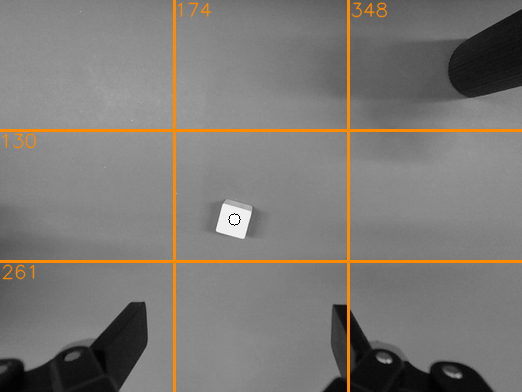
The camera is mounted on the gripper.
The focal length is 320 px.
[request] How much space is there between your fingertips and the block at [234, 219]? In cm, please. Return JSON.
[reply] {"estimate_cm": 35.6}
